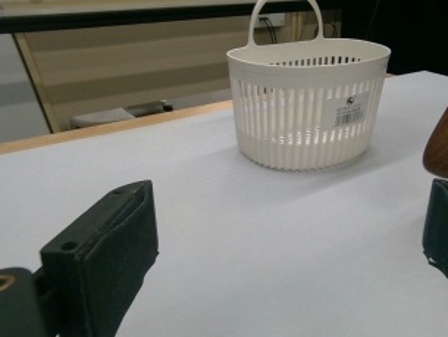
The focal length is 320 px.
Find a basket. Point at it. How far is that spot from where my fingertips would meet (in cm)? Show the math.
Where the fingertips would meet: at (283, 197), depth ≈ 11.4 cm
Basket: at (306, 84), depth ≈ 26.1 cm
Ahead = object depth - fingertip depth = 26.1 - 11.4 = 14.7 cm
Right of the fingertips ≈ 3.1 cm
Down from the fingertips ≈ -8.3 cm
Straight-line distance = sqrt(ahead^2 + right^2 + down^2) = sqrt(14.7^2 + 3.1^2 + (-8.3)^2) = 17.2 cm
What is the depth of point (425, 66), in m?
1.07
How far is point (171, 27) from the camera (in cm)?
130.7
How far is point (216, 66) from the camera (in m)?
1.49
